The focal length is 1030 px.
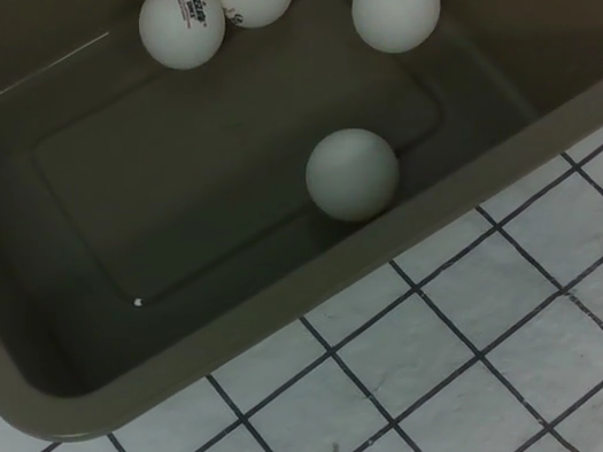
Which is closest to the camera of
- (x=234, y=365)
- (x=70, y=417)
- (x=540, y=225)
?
(x=70, y=417)

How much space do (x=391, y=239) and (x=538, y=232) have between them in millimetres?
127

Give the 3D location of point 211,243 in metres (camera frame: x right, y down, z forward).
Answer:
(-0.040, 0.008, 0.460)

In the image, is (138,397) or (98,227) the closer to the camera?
(138,397)

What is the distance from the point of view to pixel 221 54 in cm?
50.4

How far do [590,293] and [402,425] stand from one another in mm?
102

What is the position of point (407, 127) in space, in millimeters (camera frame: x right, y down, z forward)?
(49, -45, 490)

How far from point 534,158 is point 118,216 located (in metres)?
0.185

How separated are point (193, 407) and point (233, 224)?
0.087m

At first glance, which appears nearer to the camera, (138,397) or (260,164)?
(138,397)

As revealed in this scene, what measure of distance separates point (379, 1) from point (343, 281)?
173 millimetres

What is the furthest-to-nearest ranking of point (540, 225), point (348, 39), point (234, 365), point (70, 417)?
point (348, 39) → point (540, 225) → point (234, 365) → point (70, 417)

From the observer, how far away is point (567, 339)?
448 mm

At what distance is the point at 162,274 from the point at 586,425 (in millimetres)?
188

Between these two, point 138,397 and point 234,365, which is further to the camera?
point 234,365

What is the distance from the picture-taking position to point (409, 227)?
1.210 ft

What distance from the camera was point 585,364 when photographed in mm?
444

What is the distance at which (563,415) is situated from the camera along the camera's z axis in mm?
434

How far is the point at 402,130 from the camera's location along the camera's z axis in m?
0.489

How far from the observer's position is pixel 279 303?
355 mm

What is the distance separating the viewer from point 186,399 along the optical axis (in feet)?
1.407

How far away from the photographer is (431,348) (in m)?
0.444

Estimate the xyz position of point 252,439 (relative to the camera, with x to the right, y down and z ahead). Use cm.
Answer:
(-2.0, 8.8, 42.2)
